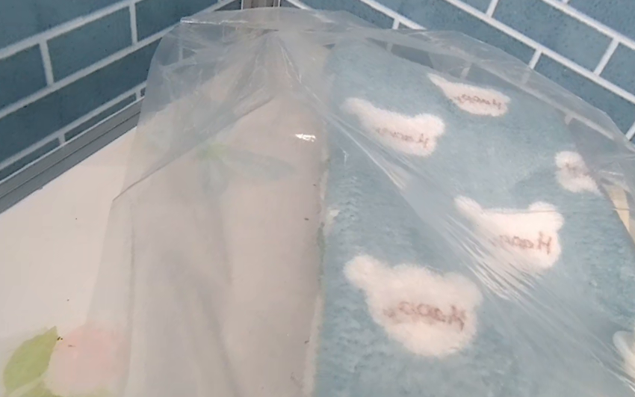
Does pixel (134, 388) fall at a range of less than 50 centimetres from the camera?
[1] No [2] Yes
2
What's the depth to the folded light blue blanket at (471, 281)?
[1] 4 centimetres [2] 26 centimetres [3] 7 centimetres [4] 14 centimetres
2
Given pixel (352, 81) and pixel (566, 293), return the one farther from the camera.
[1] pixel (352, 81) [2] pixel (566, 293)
1
